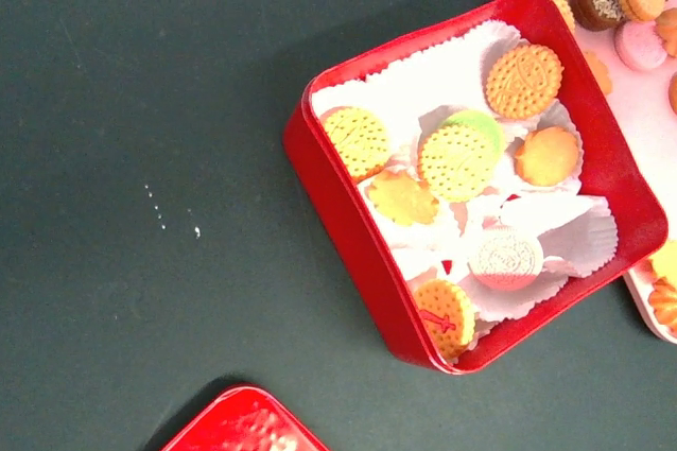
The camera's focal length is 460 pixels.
Query: After turning this image 90 degrees to the right, is the pink cookie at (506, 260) in the top or bottom half?
Result: bottom
Query: After a left-right mirror of this image, would the part of the red box at (612, 179) sit in the right or left half?
Result: left
